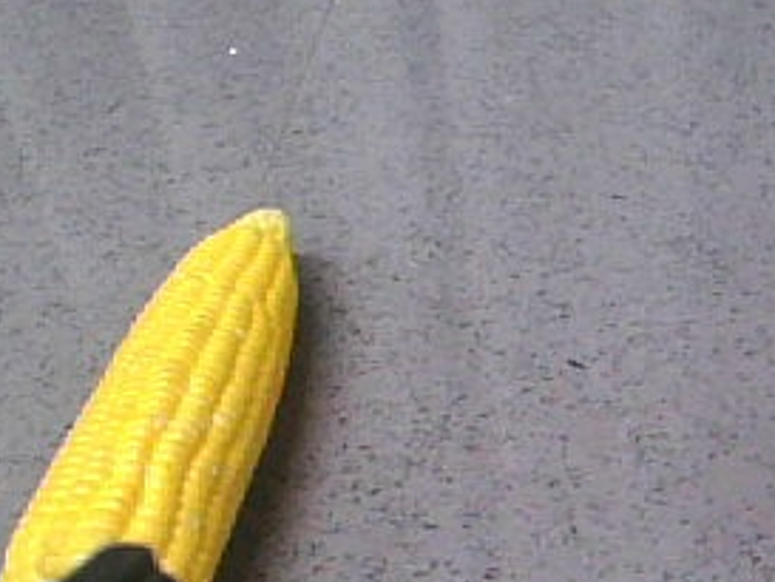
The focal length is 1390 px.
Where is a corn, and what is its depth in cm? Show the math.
Pixel: (151, 469)
Endpoints: (91, 397), (257, 462)
Span in the image = sqrt((257 - 91)^2 + (462 - 397)^2) = 178 px
Actual span: about 4.6 cm
Depth = focal length * actual span / span in the image = 1390 * 4.6 / 178 = 35.9 cm
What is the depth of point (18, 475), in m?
0.41
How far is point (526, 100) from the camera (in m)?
0.58
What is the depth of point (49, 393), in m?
0.44
